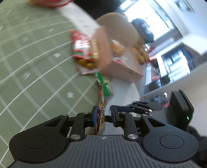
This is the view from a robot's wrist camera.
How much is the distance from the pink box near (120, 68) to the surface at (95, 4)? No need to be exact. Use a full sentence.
As the crow flies, the pink box near (120, 68) to the surface at (95, 4) is 2.10 meters.
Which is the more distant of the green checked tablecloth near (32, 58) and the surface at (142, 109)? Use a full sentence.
Between the green checked tablecloth near (32, 58) and the surface at (142, 109), the greater distance from the camera belongs to the surface at (142, 109).
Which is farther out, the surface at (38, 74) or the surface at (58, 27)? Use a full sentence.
Between the surface at (58, 27) and the surface at (38, 74), the one that lies farther from the camera is the surface at (58, 27).
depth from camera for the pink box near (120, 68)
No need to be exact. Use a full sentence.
The z-distance from the camera to the pink box near (120, 68) is 0.30 meters.
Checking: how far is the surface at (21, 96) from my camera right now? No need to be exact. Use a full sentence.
From the viewpoint of this photo, the surface at (21, 96) is 0.13 meters away.
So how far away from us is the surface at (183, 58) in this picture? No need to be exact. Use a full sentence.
The estimated depth of the surface at (183, 58) from the camera is 2.53 meters.
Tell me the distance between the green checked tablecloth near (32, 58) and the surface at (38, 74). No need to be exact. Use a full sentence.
The real-world distance between the green checked tablecloth near (32, 58) and the surface at (38, 74) is approximately 0.05 meters.
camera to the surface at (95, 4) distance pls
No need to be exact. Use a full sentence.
The surface at (95, 4) lies at roughly 1.52 meters from the camera.
